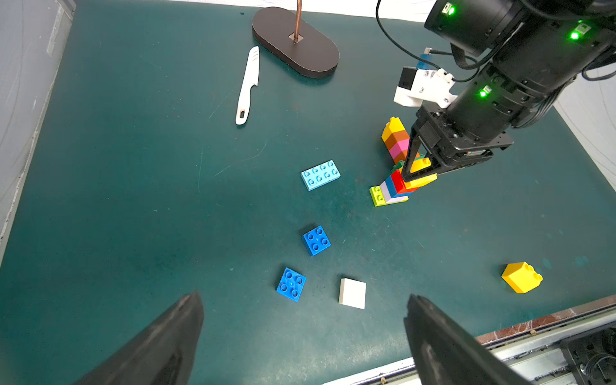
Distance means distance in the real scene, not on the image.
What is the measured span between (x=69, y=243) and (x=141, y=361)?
346 mm

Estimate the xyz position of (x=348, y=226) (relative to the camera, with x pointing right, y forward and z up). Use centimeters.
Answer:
(7.3, 35.5, -6.1)

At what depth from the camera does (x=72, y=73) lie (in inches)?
14.95

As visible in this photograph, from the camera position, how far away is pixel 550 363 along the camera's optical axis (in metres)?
0.326

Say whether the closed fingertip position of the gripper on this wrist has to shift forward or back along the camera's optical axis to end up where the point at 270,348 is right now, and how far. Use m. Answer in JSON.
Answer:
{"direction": "forward", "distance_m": 0.184}

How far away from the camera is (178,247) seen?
30.5 centimetres

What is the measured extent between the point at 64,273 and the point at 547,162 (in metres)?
0.894

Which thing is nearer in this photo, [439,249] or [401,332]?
[401,332]

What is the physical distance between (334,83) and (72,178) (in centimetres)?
47.8

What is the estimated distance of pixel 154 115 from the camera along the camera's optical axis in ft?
1.231

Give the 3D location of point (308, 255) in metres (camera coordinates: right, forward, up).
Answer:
(0.006, 0.329, -0.098)

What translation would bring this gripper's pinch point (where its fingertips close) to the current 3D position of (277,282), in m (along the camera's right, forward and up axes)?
(-0.039, 0.213, -0.078)

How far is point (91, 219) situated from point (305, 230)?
0.996 ft

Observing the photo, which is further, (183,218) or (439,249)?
(439,249)

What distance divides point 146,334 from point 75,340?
1.001ft

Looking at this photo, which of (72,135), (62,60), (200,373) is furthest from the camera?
(62,60)

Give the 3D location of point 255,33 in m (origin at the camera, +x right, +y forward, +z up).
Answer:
(-0.108, 0.473, 0.315)

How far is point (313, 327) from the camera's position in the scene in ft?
0.968

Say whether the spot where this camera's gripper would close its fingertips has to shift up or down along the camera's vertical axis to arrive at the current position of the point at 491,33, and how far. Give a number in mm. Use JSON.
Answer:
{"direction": "up", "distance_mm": 179}

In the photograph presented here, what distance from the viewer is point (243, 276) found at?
0.999 ft

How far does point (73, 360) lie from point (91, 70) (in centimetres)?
42.6

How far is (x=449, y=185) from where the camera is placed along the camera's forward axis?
41.7 centimetres

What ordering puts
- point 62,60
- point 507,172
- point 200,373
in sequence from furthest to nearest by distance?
point 507,172
point 62,60
point 200,373

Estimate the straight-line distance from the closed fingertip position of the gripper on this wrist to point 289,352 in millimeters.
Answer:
240

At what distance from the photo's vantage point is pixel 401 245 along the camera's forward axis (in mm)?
357

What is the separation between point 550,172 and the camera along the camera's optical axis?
473mm

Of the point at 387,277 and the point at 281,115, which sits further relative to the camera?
the point at 281,115
